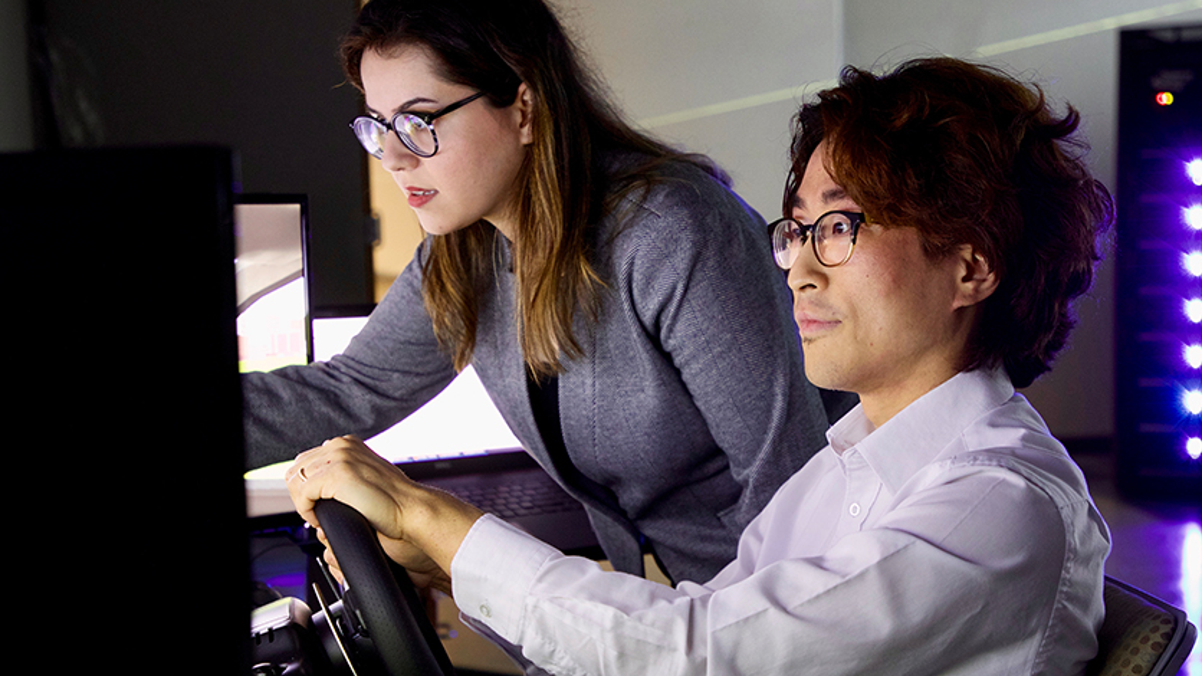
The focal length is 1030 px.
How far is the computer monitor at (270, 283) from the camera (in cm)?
179.7
